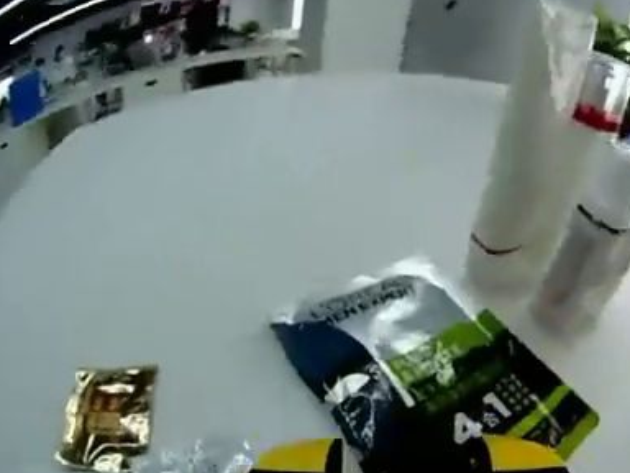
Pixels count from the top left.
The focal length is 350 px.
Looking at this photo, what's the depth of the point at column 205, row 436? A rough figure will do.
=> 140 mm
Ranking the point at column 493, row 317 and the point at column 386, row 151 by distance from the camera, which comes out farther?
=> the point at column 386, row 151
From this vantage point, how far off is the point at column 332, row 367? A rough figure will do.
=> 164 mm
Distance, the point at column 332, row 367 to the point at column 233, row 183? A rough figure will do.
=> 243 mm
